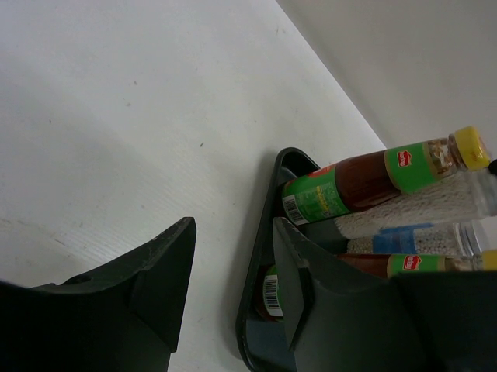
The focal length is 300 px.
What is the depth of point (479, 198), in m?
0.259
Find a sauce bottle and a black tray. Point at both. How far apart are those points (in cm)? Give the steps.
Sauce bottle: pixel (356, 184), depth ≈ 26.7 cm
Black tray: pixel (262, 346), depth ≈ 27.1 cm
Gap across the image ≈ 16.8 cm
Depth gap = 27.1 - 26.7 = 0.4 cm
Straight-line distance = √(gap across the image² + depth gap²) = √(16.8² + 0.4²) = 16.8 cm
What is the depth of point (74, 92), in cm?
22.4
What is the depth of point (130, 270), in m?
0.082
